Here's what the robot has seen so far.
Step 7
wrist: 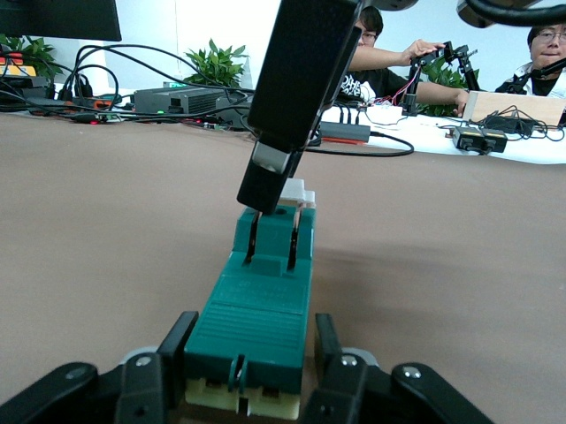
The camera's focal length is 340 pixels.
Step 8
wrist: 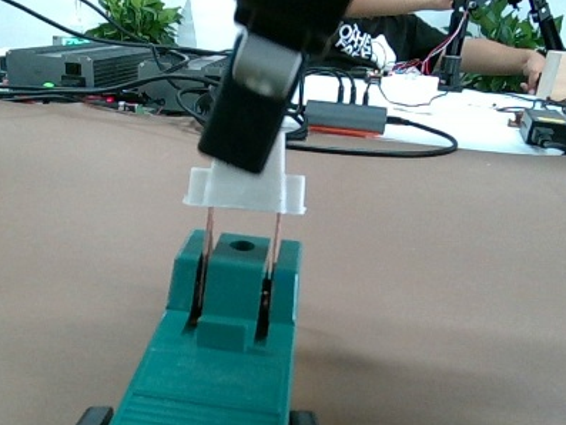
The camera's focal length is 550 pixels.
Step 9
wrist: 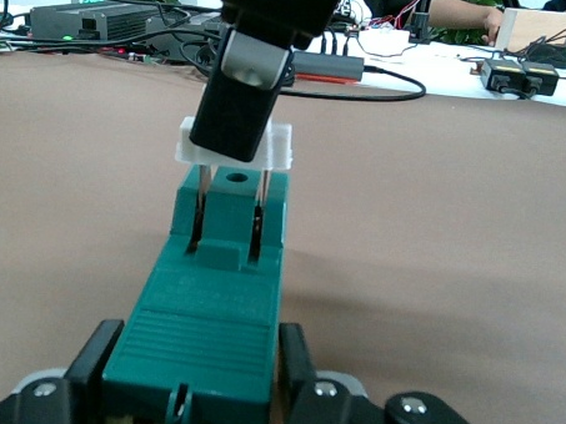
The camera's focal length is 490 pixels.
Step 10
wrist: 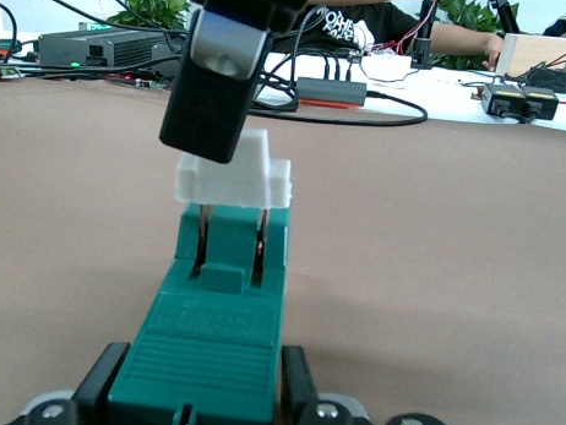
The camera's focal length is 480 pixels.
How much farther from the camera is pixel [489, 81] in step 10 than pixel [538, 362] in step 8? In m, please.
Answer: 0.811m
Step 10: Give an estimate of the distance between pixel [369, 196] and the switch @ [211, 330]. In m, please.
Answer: 0.223m
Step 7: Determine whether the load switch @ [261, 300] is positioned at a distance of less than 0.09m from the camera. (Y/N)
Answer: N
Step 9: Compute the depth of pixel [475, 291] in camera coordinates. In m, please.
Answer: 0.228m
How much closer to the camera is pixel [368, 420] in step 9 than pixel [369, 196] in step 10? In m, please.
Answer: 0.231m
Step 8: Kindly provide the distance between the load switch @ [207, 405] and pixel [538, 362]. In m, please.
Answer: 0.155m
